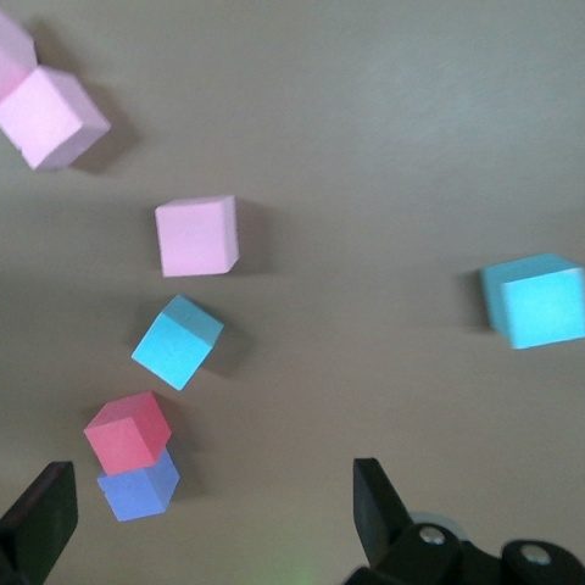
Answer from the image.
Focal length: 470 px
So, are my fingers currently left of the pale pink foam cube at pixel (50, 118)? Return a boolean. False
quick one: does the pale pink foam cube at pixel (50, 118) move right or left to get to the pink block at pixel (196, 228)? Right
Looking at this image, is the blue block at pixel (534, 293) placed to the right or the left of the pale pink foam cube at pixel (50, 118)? Right
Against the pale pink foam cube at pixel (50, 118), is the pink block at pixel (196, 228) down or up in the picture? Down
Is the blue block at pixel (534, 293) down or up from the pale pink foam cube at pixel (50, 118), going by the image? Down
